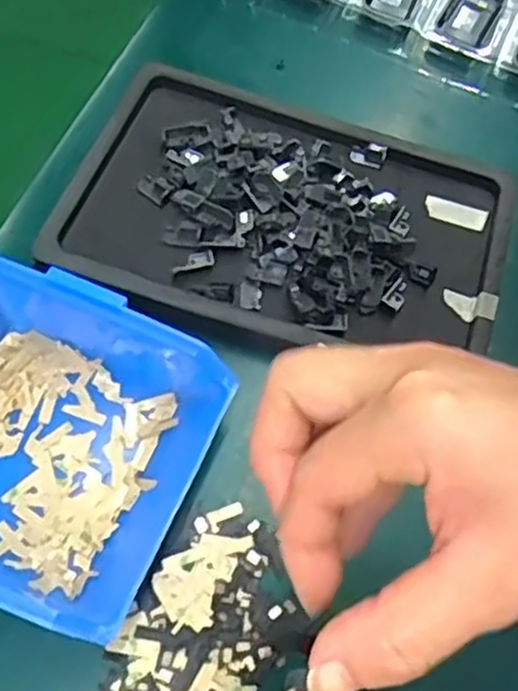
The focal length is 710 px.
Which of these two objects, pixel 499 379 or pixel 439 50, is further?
pixel 439 50

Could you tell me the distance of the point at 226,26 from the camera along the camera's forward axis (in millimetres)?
487

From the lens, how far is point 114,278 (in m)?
0.381

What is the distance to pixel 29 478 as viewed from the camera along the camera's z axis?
0.358 metres

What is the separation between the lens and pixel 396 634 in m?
0.185

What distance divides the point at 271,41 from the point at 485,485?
0.397 meters

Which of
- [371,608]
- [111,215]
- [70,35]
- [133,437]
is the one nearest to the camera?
[371,608]

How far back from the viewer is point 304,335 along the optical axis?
0.378 meters

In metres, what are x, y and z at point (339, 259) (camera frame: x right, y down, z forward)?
(0.044, -0.047, 0.382)

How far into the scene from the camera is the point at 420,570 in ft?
0.621

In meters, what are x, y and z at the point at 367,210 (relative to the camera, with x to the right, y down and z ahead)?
(0.064, -0.079, 0.407)

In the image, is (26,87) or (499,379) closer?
(499,379)

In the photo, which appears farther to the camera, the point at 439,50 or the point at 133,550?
the point at 439,50

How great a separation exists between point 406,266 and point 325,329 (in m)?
0.064

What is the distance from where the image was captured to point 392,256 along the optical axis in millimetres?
397

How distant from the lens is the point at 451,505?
0.182 metres

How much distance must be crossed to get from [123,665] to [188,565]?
0.152ft

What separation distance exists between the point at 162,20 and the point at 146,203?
0.154 meters

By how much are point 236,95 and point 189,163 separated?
2.35 inches

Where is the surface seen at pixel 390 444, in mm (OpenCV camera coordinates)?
(34, 25, 185)

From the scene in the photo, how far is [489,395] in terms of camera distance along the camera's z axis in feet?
0.609

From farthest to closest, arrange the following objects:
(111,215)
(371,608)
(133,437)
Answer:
1. (111,215)
2. (133,437)
3. (371,608)

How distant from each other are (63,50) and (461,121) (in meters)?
0.268
